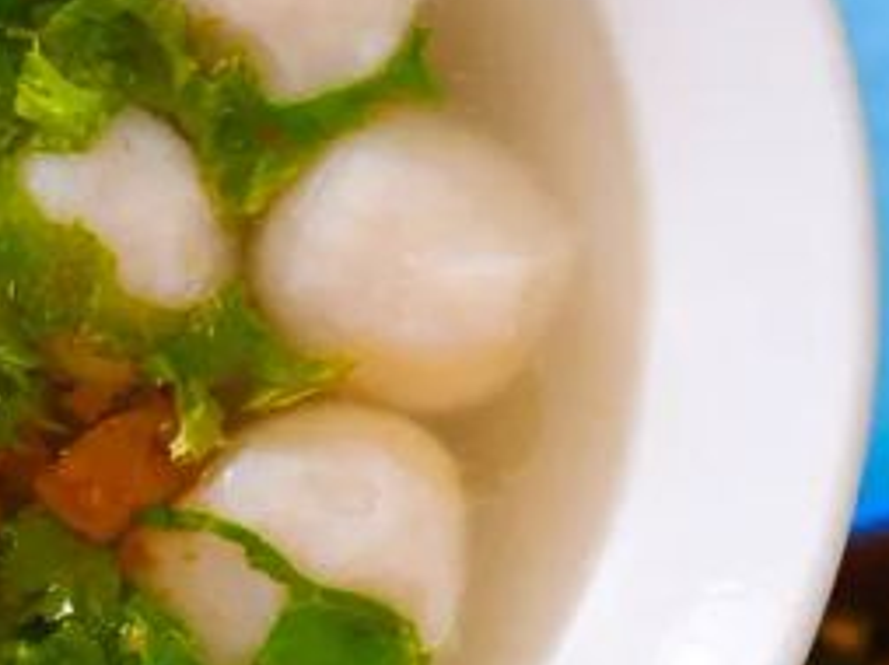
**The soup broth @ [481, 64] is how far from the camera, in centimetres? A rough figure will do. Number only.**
46

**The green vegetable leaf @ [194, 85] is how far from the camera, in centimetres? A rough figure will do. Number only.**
44

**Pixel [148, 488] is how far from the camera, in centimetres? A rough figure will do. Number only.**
44

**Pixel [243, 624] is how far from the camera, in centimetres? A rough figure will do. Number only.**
44

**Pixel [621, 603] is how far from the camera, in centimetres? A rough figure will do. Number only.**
43

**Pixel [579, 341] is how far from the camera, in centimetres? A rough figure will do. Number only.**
45

